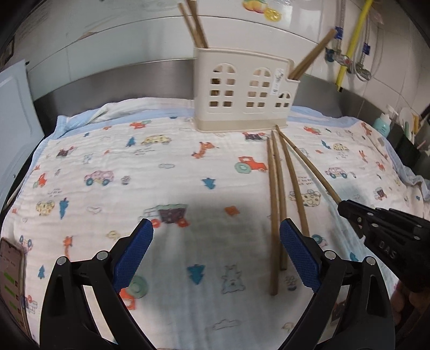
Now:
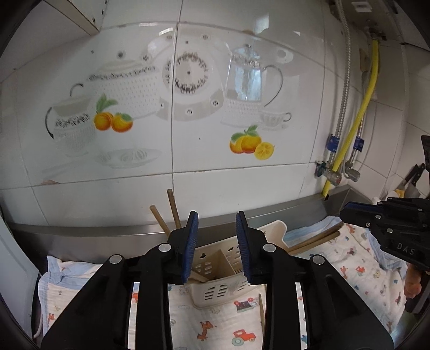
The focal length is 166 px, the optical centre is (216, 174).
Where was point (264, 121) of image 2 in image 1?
out of view
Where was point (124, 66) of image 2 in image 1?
out of view
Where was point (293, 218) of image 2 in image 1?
[307, 91]
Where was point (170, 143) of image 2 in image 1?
out of view
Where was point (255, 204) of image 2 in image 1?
hidden
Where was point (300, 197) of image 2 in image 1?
[313, 75]
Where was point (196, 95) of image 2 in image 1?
out of view
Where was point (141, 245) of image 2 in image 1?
[157, 75]
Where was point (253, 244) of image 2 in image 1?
on the gripper
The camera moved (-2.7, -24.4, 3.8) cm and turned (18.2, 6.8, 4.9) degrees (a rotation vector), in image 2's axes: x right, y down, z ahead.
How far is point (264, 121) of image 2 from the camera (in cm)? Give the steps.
In image 1: out of view, so can't triangulate
Estimated depth ~ 28.7 cm
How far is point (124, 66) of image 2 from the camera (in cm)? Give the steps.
In image 1: out of view, so can't triangulate
Estimated depth ~ 17.3 cm
